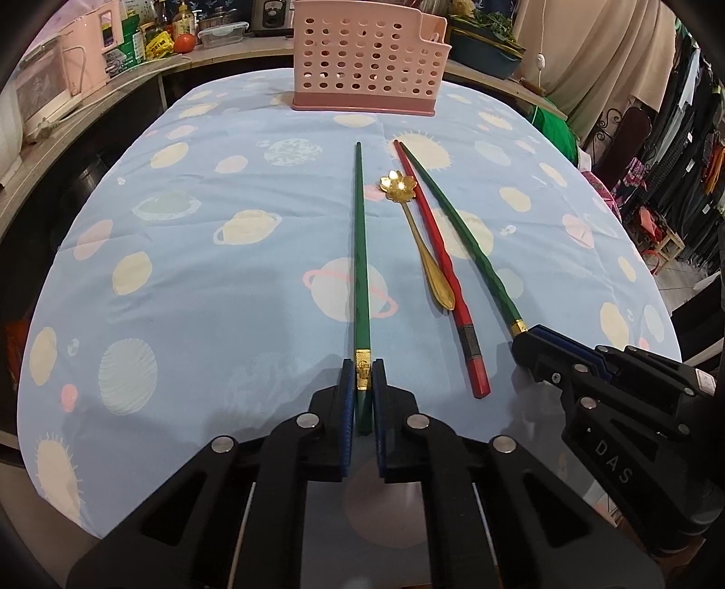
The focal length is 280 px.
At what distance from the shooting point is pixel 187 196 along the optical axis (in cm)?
18.0

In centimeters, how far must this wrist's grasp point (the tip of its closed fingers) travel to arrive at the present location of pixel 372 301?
3.7

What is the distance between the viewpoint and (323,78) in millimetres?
249

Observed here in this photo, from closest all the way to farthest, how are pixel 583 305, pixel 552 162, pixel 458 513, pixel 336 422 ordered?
pixel 458 513 < pixel 336 422 < pixel 583 305 < pixel 552 162

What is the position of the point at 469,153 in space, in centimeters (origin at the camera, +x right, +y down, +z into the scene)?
(11.5, -15.2, 25.8)

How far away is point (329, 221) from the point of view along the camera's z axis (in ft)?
0.59

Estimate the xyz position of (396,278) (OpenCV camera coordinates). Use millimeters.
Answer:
(19, -9, 161)

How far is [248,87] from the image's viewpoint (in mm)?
332

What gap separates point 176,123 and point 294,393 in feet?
1.24

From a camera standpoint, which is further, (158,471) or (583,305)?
(583,305)

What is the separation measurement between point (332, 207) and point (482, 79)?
2.136 feet

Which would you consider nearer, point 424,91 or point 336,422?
point 336,422

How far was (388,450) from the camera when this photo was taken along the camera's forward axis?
67 millimetres

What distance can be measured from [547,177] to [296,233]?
306 mm

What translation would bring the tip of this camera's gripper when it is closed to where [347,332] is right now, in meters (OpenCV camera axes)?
(-0.008, -0.015, 0.010)

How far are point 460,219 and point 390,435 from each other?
16.5cm

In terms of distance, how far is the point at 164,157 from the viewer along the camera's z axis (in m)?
0.21

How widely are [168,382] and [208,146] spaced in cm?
23.1

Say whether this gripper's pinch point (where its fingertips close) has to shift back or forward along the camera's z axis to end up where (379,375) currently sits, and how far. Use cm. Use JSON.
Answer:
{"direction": "back", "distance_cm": 2.3}

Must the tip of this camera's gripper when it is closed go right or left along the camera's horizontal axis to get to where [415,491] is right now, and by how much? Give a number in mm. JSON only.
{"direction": "right", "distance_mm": 24}

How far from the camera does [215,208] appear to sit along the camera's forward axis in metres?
0.18

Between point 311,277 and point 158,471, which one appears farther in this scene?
point 311,277

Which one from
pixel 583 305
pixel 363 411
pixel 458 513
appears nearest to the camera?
pixel 458 513

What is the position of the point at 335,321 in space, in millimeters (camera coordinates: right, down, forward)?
(-14, 14, 143)

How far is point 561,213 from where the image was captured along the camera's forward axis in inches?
9.05

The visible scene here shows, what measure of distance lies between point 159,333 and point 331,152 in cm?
19.9

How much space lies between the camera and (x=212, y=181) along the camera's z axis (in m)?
0.19
